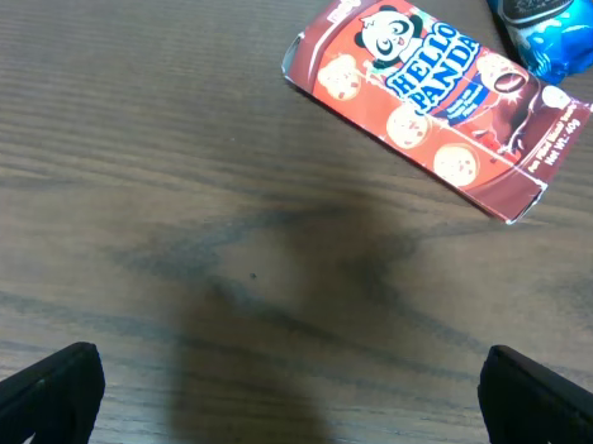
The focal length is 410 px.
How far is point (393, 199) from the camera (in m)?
0.221
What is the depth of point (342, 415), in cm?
18.2
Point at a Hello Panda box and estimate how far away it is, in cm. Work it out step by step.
Position in the image: (478, 120)
Opposite edges: (316, 19), (557, 167)
Apparent size = sqrt((557 - 316)**2 + (167 - 19)**2) = 283 px
Actual size ~ 13.7 cm
Depth = focal length * actual size / apparent size = 410 * 13.7 / 283 = 19.8 cm
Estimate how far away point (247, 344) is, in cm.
19.1
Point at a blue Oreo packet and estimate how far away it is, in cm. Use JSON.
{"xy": [565, 37], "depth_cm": 22.3}
